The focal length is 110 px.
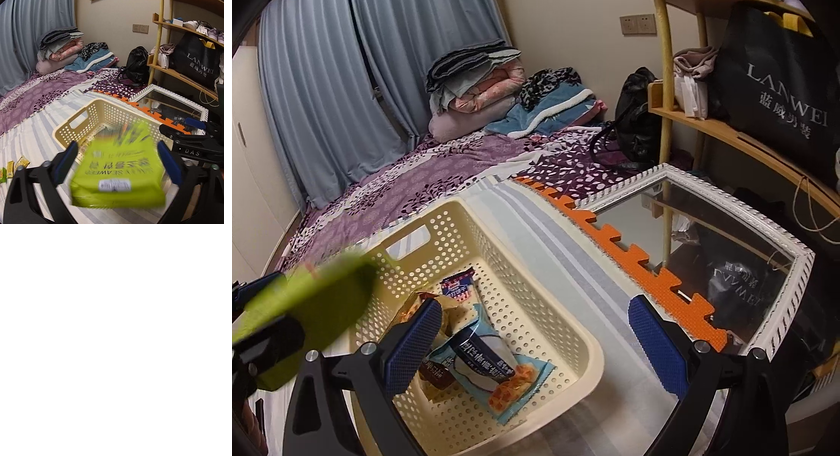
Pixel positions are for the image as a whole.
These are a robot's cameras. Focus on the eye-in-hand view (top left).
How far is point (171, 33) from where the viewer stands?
0.562 metres

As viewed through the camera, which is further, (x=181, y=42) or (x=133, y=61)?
(x=133, y=61)

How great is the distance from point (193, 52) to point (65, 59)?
50.94 inches

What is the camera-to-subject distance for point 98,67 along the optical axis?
106.8 cm

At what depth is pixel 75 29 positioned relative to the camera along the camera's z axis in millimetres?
949

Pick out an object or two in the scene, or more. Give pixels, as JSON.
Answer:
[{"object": "lime-green salty seaweed bag", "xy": [118, 165]}, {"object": "cream basket", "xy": [76, 124]}]

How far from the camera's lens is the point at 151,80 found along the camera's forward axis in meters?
0.697

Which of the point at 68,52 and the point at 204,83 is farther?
the point at 68,52

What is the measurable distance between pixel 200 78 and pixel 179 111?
26.2cm

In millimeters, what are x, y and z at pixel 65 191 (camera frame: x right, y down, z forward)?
(-129, 217, 209)

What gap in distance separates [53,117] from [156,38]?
0.988 metres

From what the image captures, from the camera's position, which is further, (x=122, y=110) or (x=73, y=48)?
(x=73, y=48)

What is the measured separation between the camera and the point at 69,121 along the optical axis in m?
0.277

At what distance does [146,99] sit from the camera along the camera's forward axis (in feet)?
1.793

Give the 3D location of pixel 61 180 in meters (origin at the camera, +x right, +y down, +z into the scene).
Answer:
(-0.041, 0.054, 0.064)

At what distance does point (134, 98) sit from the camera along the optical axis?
21.53 inches

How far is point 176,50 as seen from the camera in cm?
49.8

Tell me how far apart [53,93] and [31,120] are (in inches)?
12.62
